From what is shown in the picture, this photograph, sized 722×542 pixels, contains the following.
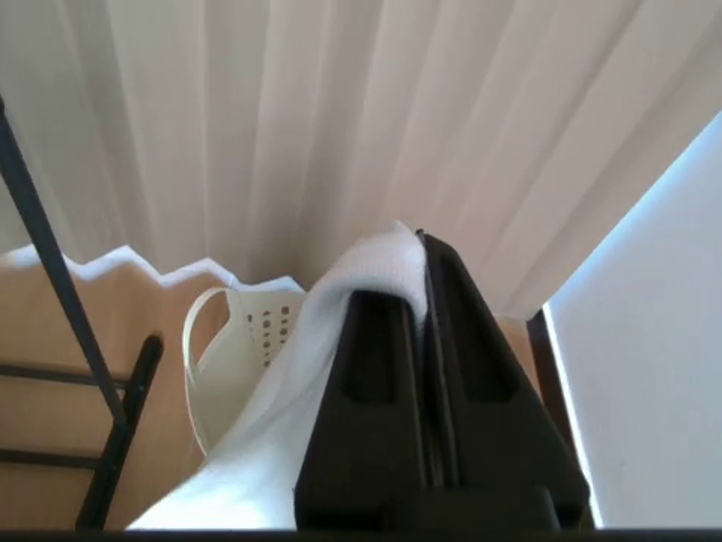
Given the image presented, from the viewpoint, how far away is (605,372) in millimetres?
1019

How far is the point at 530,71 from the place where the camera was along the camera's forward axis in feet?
2.643

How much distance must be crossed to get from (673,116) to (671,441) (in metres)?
0.568

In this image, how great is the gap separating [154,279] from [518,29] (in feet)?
3.233

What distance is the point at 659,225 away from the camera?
0.923 meters

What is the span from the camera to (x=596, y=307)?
3.543ft

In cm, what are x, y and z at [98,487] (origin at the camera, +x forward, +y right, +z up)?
(90.2, -48.3, -39.8)

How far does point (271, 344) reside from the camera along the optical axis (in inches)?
39.55

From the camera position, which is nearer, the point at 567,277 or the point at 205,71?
the point at 205,71

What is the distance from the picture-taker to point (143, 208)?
42.92 inches

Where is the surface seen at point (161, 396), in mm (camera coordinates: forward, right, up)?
(1052, -426, -269)

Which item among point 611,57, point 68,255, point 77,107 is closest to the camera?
point 611,57

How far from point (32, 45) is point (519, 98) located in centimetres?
83.3

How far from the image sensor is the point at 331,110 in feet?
2.962

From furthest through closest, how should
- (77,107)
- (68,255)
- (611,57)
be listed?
(68,255) > (77,107) > (611,57)

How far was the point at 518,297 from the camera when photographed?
1307 mm

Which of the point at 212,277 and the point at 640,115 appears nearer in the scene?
the point at 640,115

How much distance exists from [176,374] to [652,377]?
3.190ft

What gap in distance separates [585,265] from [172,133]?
959 mm

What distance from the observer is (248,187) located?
1.042 m

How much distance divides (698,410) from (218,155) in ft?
3.261

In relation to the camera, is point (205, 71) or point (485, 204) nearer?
point (205, 71)

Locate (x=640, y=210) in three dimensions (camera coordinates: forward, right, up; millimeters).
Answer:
(985, 577, 126)
